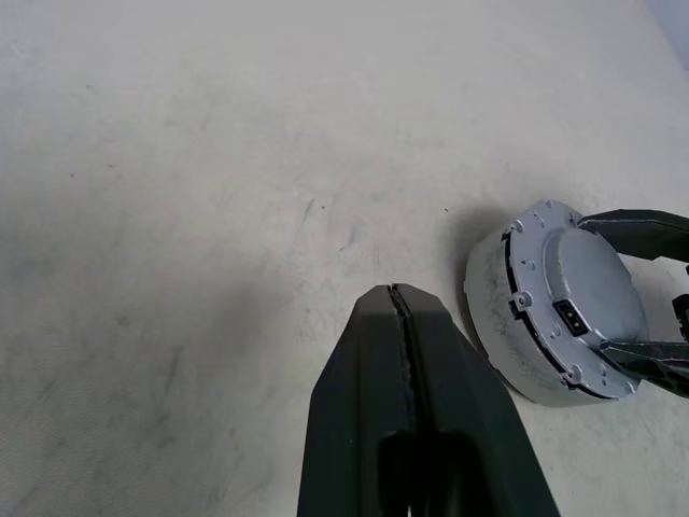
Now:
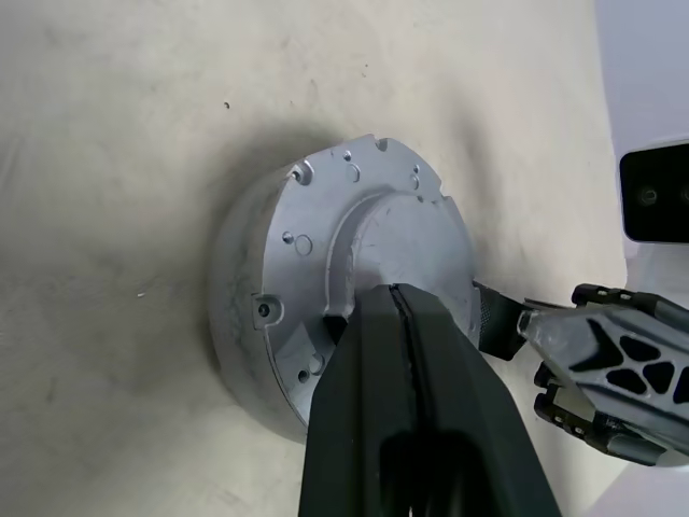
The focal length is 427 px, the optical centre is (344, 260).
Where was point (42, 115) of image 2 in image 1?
[377, 239]
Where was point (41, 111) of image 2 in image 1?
[376, 237]
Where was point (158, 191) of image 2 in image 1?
[428, 267]
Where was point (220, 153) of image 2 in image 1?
[448, 242]
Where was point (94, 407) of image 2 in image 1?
hidden
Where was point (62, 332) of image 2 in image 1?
hidden
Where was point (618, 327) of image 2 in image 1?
out of view
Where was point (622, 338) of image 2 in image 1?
out of view
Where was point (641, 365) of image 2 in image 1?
out of view
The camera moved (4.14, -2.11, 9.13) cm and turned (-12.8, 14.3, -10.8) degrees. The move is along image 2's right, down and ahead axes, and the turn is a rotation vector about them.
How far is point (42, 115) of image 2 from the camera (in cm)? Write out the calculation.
Same point in image 1: (377, 239)
Lens distortion: small
With the camera's turn undone = (377, 239) rotated by (12.8, -14.3, 10.8) degrees = (282, 137)
Disparity in x = 282 - 42 = 240 px
Pixels from centre = 282 - 344 = -62 px
Depth = (focal length · move right - pixels from centre · move ahead) / disparity = (427 · 4.14 - (-62) · 9.13) / 240 = (1767.78 - (-566.06)) / 240 = 2333.84 / 240 = 9.7 cm
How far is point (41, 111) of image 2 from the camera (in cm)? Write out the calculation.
Same point in image 1: (376, 237)
Lens distortion: small
With the camera's turn undone = (376, 237) rotated by (12.8, -14.3, 10.8) degrees = (281, 134)
Disparity in x = 281 - 41 = 240 px
Pixels from centre = 281 - 344 = -63 px
Depth = (focal length · move right - pixels from centre · move ahead) / disparity = (427 · 4.14 - (-63) · 9.13) / 240 = (1767.78 - (-575.19)) / 240 = 2342.97 / 240 = 9.8 cm
